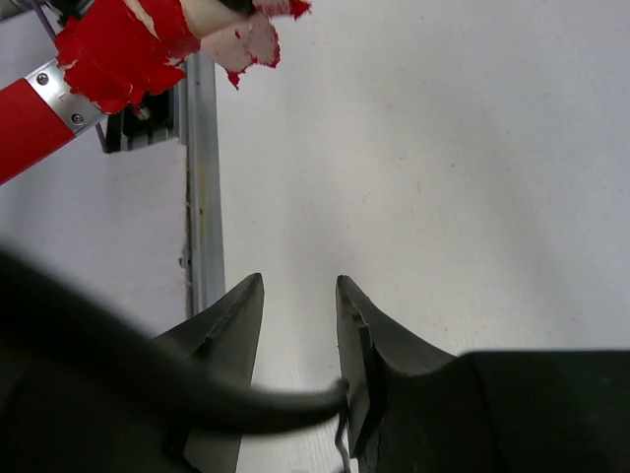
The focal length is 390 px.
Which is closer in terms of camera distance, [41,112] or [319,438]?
[41,112]

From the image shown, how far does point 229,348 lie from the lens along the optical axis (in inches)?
3.77

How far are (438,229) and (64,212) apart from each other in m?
0.456

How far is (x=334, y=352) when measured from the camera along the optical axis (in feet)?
1.122

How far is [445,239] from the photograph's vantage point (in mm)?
351

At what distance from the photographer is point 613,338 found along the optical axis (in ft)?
0.955

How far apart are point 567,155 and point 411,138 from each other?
0.142 metres

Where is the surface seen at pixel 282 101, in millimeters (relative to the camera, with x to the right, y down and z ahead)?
(-40, -168, 457)

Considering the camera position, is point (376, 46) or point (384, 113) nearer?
point (384, 113)

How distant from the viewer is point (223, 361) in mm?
90

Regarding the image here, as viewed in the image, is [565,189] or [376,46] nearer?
[565,189]

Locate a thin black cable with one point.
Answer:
(340, 439)

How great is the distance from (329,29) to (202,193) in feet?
0.848

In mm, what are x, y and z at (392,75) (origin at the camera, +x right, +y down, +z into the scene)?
(86, -186, 429)

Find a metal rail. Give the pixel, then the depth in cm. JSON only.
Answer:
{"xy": [202, 177], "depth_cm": 44.9}

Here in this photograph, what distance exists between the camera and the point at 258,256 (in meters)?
0.394

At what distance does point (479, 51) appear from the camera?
40.9cm

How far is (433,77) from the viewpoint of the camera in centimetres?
41.3

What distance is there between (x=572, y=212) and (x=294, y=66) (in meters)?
0.342
